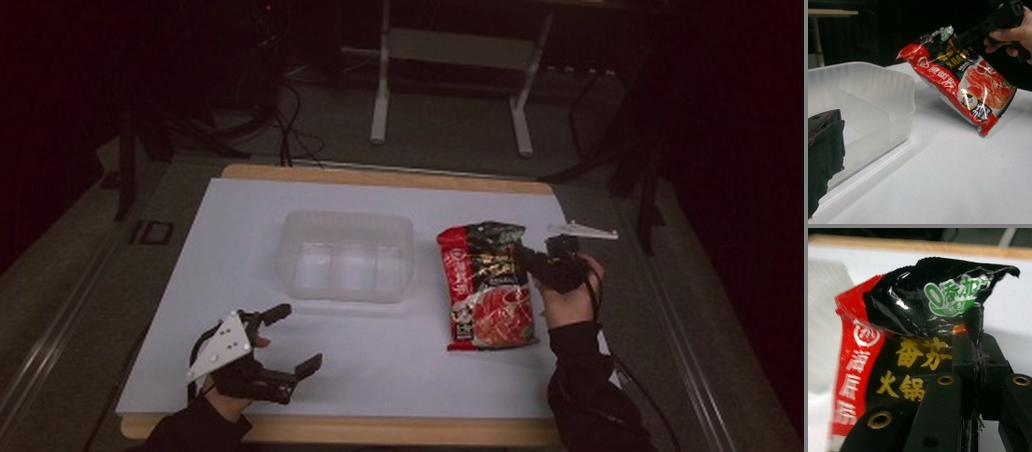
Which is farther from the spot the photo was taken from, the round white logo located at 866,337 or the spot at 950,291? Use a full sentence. For the round white logo located at 866,337 versus the spot at 950,291, the deeper object is the round white logo located at 866,337.
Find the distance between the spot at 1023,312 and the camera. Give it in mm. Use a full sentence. Measured from the camera, the spot at 1023,312 is 250 mm away.
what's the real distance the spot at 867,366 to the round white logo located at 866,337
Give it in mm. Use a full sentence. A string stretched from the spot at 867,366 to the round white logo located at 866,337 would measure 21 mm.
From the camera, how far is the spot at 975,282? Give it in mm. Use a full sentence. The distance from the camera to the spot at 975,282 is 99 mm.
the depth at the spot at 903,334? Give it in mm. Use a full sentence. The range from the camera to the spot at 903,334 is 134 mm.
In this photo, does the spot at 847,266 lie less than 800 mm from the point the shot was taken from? yes
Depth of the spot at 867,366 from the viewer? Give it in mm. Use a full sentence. Along the camera's viewing axis, the spot at 867,366 is 149 mm out.
